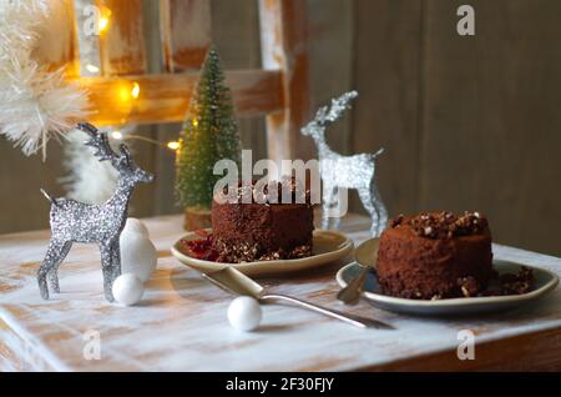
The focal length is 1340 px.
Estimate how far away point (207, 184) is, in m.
1.152
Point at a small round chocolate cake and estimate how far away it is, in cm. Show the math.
Location: (435, 256)
Endpoints: (377, 264), (490, 249)
Span in the image = √((490 − 377)² + (264 − 249)²) = 114 px
Physical span ≈ 7.3 cm
Distance = focal length × physical span / span in the image = 1340 × 7.3 / 114 = 85.8 cm
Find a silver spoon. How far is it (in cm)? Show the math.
Location: (262, 295)
Endpoints: (202, 275), (392, 327)
Span in the image = √((392 − 202)² + (327 − 275)²) = 197 px
Physical span ≈ 13.5 cm
Distance = focal length × physical span / span in the image = 1340 × 13.5 / 197 = 91.8 cm
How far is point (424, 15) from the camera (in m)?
1.512
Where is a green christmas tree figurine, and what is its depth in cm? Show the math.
Location: (206, 141)
Endpoints: (191, 229), (215, 49)
Span in the image = √((215 − 191)² + (229 − 49)²) = 182 px
Physical span ≈ 15.5 cm
Distance = focal length × physical span / span in the image = 1340 × 15.5 / 182 = 114.1 cm
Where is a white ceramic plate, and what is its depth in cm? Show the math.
Location: (319, 256)
Endpoints: (180, 261), (352, 250)
Span in the image = √((352 − 180)² + (261 − 250)²) = 172 px
Physical span ≈ 12.8 cm
Distance = focal length × physical span / span in the image = 1340 × 12.8 / 172 = 99.7 cm
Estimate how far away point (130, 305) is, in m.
0.897
